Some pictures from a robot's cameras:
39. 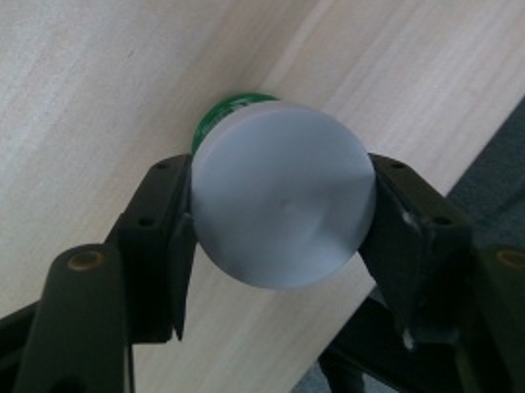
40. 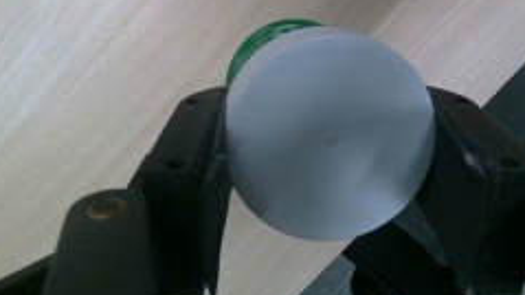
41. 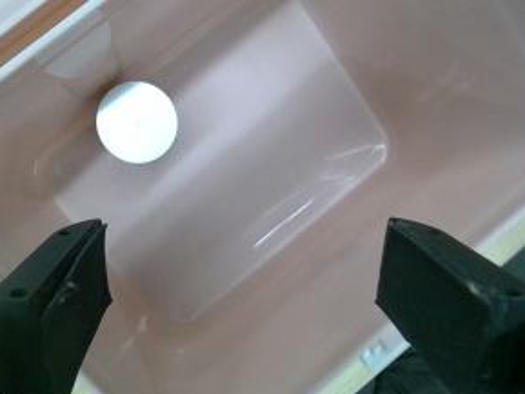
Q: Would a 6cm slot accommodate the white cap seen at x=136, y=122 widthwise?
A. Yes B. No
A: A
